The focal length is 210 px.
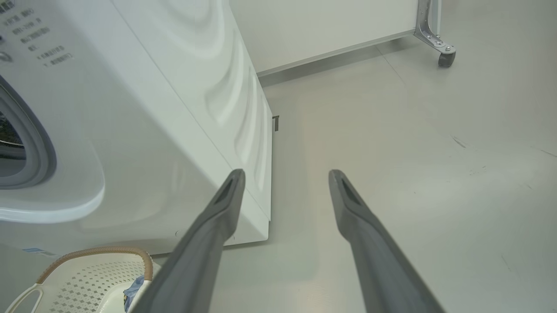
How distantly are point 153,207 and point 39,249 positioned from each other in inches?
14.77

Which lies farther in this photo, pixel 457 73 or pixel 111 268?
pixel 457 73

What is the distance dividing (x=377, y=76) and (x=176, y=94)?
751 mm

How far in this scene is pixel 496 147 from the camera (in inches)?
17.46

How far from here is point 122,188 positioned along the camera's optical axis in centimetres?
27.8

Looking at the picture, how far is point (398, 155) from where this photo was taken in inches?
20.06

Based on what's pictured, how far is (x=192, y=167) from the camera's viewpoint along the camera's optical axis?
0.253 m

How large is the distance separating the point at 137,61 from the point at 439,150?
579mm

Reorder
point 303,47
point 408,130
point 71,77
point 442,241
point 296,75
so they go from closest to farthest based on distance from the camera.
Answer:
point 71,77, point 442,241, point 408,130, point 303,47, point 296,75

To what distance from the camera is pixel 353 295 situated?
0.343 meters

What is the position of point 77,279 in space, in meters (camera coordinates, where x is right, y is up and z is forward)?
(-0.402, -0.215, 0.417)

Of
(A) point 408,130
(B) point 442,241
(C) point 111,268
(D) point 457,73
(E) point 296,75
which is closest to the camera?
(B) point 442,241

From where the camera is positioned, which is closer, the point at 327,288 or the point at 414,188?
the point at 327,288

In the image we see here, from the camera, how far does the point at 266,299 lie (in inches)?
14.92

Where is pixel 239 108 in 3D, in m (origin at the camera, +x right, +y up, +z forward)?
(-0.076, 0.130, 0.434)

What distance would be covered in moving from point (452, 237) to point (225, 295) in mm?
421

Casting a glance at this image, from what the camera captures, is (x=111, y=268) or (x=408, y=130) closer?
(x=111, y=268)

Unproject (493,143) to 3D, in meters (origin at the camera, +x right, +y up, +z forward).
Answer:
(0.473, 0.065, 0.451)

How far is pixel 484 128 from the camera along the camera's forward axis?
485 mm

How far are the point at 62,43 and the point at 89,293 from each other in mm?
509

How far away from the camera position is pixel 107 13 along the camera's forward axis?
168 mm

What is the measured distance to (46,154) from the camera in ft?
0.858

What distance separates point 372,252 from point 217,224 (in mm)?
53
